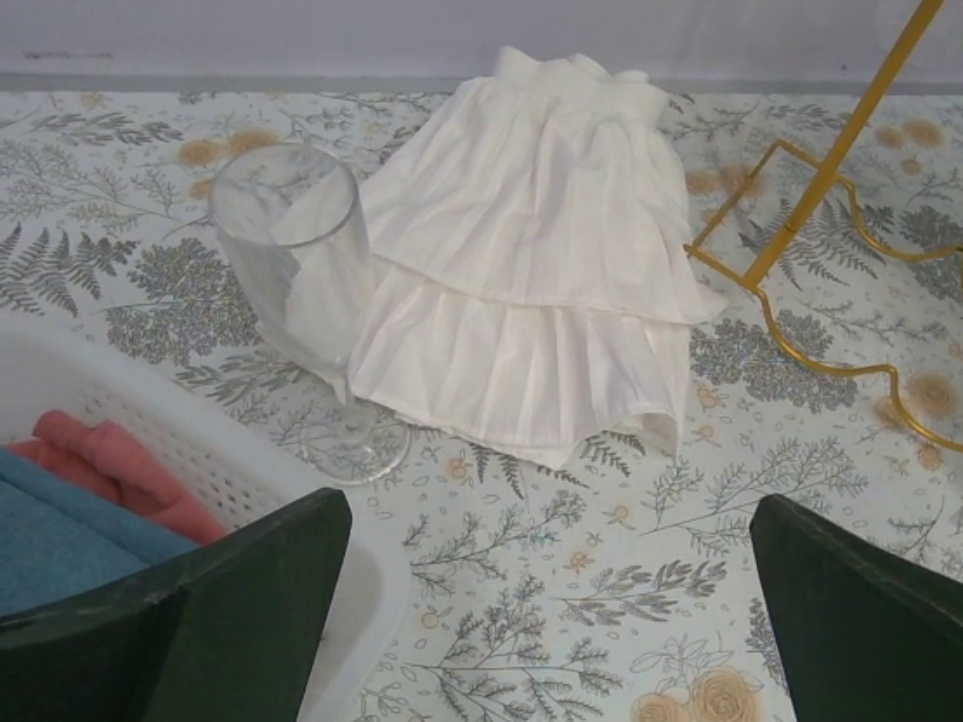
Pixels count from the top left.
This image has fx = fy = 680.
Which lies at a greater distance from the gripper's fingertips, the white basket at (52, 370) or the blue cloth at (66, 540)?
1. the white basket
2. the blue cloth
1. the white basket

is the red cloth at (98, 459) on the left or right of the robot's hand in this shot?
1. right
2. left
2. left

Is the white pleated cloth at (538, 302) past the 40 cm mark from the gripper's fingertips when measured in a straight line?
1. No
2. Yes
1. No

Judging by the image, which way, down or up, should the white pleated cloth at (538, 302) go to reach the red cloth at (98, 459)?
1. up
2. down
2. down

do the fingertips overshoot the red cloth at (98, 459) when the gripper goes 5 cm forward?
1. Yes
2. No
2. No

